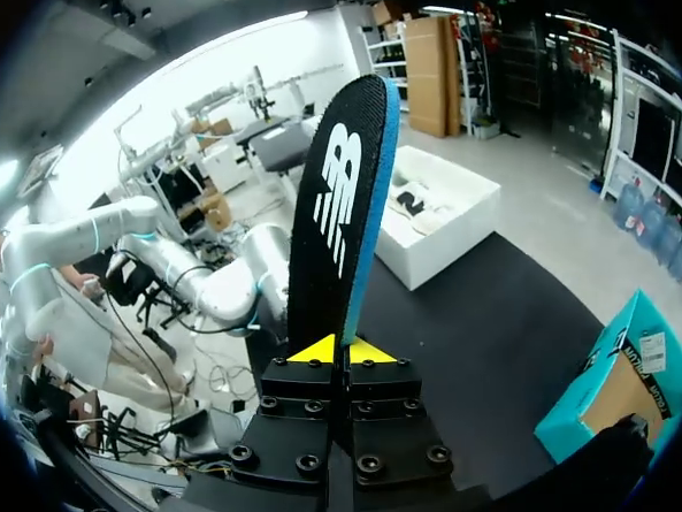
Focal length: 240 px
Question: Quick one: depth of the spot at pixel (x=312, y=94)? Answer in a sentence.
Answer: The z-distance from the camera to the spot at pixel (x=312, y=94) is 3.74 metres.

Question: what is distance of the spot at pixel (x=255, y=62) to the camera
Answer in a sentence.
Answer: From the lens, the spot at pixel (x=255, y=62) is about 3.04 metres away.

Question: More than 2 metres between the camera and the spot at pixel (x=403, y=66)? Return a boolean.
Answer: true

Question: Farther one, the spot at pixel (x=528, y=322) or the spot at pixel (x=482, y=172)? Answer in a sentence.
Answer: Checking the spot at pixel (x=528, y=322) against the spot at pixel (x=482, y=172), the farther from the camera turns out to be the spot at pixel (x=482, y=172).

Question: what is distance of the spot at pixel (x=378, y=321) to the camera
Answer in a sentence.
Answer: Along the camera's viewing axis, the spot at pixel (x=378, y=321) is 0.50 metres out.

Question: I'd like the distance from the camera to the spot at pixel (x=520, y=104). Answer in a sentence.
Answer: The estimated depth of the spot at pixel (x=520, y=104) from the camera is 3.14 metres.

Question: Find the real distance, not the image one, between the spot at pixel (x=403, y=66) and the spot at pixel (x=520, y=104). Answer in a sentence.
Answer: The 3D distance between the spot at pixel (x=403, y=66) and the spot at pixel (x=520, y=104) comes to 2.50 metres.

